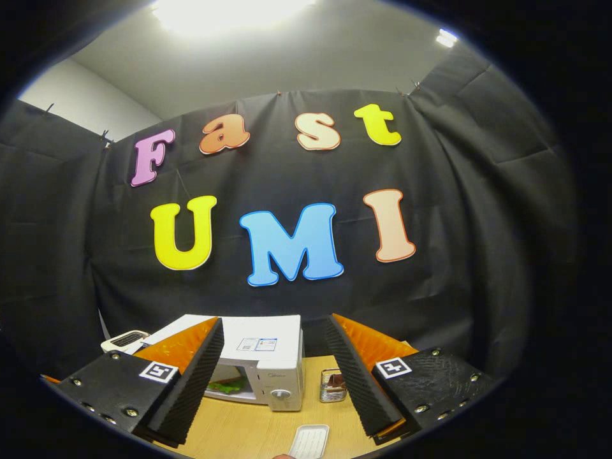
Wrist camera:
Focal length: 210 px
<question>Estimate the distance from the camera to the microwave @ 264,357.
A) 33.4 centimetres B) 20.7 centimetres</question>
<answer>A) 33.4 centimetres</answer>
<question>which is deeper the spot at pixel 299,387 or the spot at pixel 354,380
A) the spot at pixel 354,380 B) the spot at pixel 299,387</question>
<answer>B) the spot at pixel 299,387</answer>
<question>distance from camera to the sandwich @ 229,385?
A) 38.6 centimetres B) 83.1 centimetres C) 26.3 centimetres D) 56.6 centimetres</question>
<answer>A) 38.6 centimetres</answer>
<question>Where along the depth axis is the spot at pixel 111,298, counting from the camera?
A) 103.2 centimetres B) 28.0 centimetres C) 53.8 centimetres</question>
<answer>C) 53.8 centimetres</answer>
